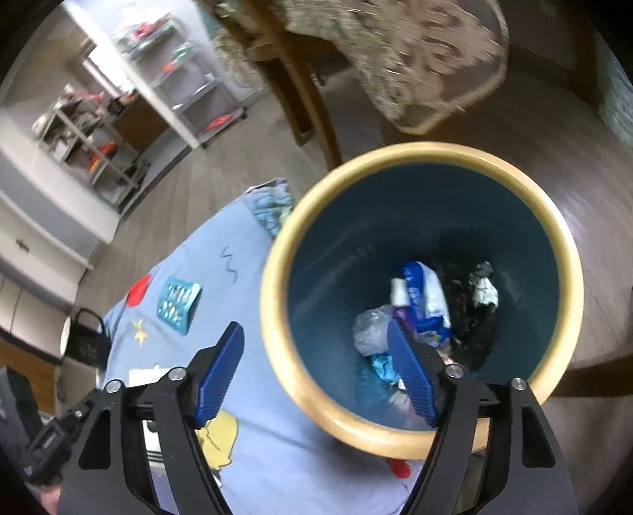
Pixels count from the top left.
In this image, the depth of the spot at (x=133, y=228) is roughly 129 centimeters.
In camera coordinates, the spot at (x=304, y=83) has a depth of 36 centimeters.
Seen from the camera, the spot at (x=506, y=281) lies at a depth of 22 centimeters.
In the comparison between the spot at (x=270, y=378) and the spot at (x=495, y=285), the closer to the camera is the spot at (x=270, y=378).
